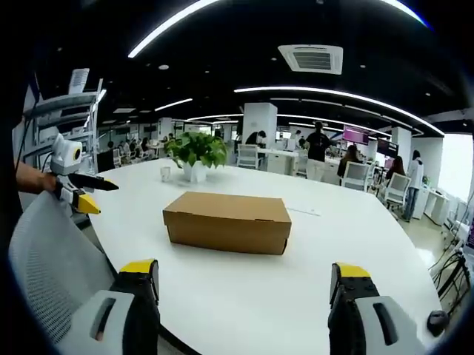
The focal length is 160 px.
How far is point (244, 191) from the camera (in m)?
0.791
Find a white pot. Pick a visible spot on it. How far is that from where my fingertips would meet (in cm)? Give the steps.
Where the fingertips would meet: pixel (256, 253), depth ≈ 12.8 cm
White pot: pixel (195, 174), depth ≈ 87.7 cm
Ahead = object depth - fingertip depth = 87.7 - 12.8 = 74.9 cm
Right of the fingertips ≈ -29.2 cm
Down from the fingertips ≈ -14.8 cm
Distance = √(ahead² + right² + down²) = √(74.9² + (-29.2)² + (-14.8)²) = 81.7 cm
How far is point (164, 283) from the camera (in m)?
0.238
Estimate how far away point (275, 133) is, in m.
5.708
